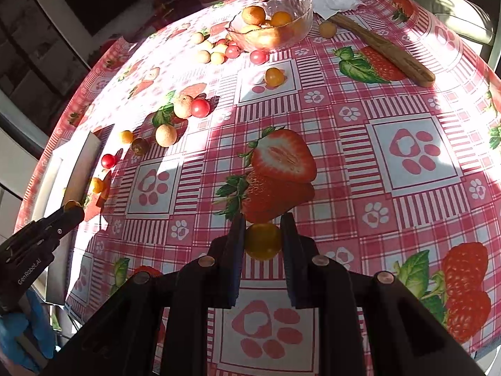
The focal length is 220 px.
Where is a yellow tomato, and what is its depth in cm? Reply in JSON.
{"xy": [264, 241], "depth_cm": 10.8}
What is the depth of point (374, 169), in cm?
14.7
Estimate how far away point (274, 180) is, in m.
0.17
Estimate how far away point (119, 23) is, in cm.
189.3
